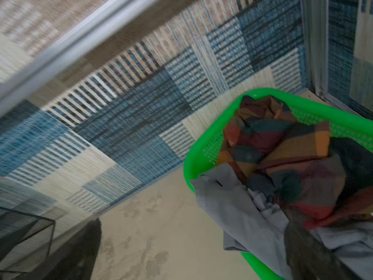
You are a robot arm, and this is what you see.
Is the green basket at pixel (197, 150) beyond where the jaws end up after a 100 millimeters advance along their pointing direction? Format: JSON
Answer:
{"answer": true}
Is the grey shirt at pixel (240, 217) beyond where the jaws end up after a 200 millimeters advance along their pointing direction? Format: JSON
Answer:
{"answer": false}
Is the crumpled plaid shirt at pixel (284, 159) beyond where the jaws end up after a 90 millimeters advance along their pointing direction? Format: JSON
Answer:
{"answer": true}
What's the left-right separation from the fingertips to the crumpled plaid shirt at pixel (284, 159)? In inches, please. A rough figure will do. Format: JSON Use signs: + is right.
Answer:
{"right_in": 6}
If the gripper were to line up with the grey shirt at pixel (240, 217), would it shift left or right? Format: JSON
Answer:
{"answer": "right"}
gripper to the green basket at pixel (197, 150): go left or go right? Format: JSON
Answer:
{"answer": "right"}
